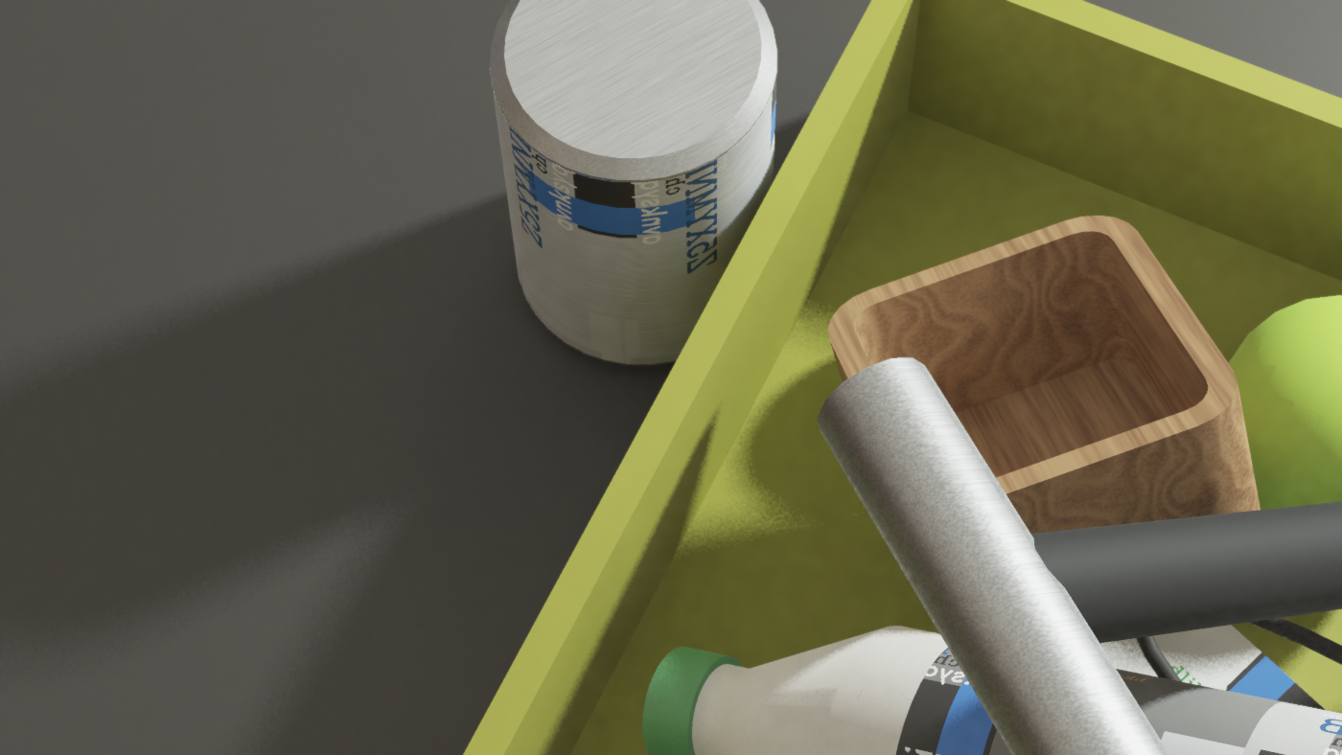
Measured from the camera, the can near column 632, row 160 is 66.8 cm away.
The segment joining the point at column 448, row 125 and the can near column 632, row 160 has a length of 14.8 cm.
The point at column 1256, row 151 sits 73.6 cm from the camera.
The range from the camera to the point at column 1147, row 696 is 59.6 cm.
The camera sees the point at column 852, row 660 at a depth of 62.5 cm.
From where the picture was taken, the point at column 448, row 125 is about 80.3 cm away.
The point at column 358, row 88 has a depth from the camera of 80.9 cm.
